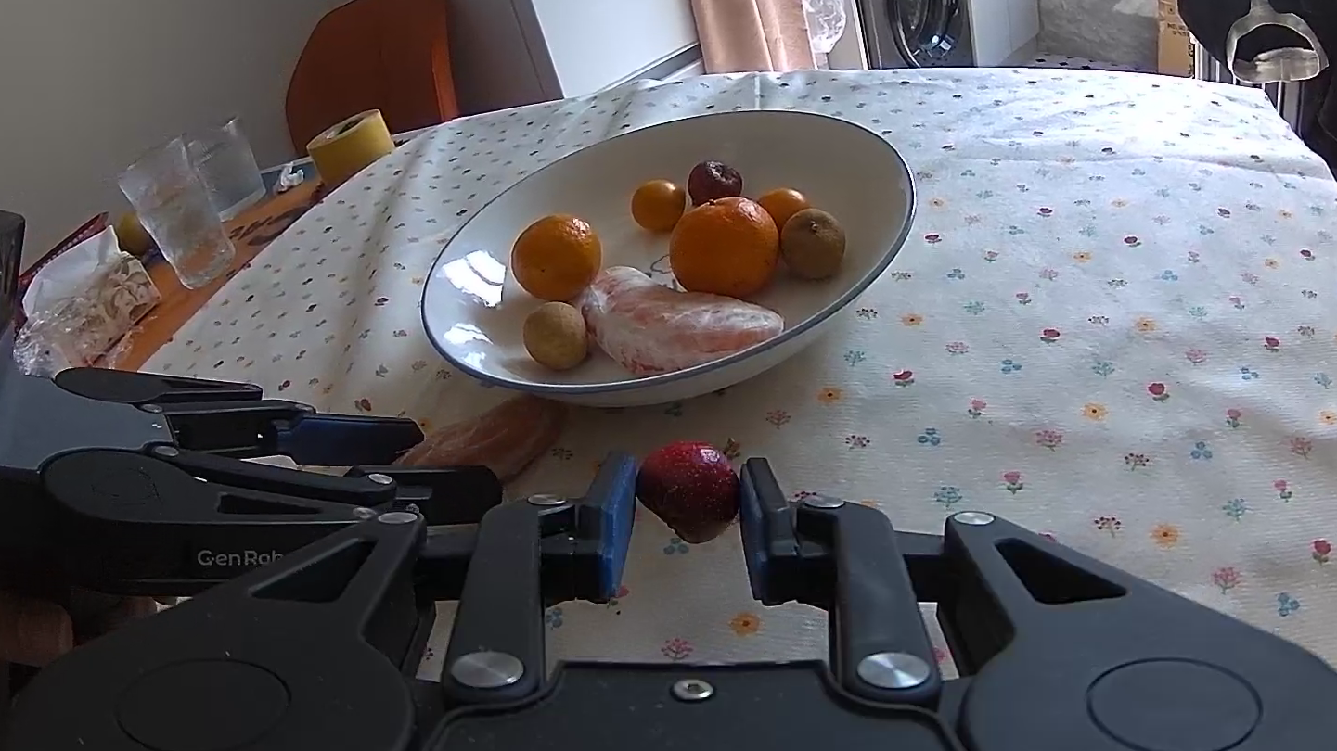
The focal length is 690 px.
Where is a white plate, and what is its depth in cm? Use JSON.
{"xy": [849, 171], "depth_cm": 29.2}
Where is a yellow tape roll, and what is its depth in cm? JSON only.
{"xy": [344, 150], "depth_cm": 55.9}
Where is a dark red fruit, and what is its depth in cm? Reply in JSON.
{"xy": [689, 485], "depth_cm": 12.8}
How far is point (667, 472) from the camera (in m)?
0.129
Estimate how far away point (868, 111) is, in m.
0.413
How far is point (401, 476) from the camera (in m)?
0.173
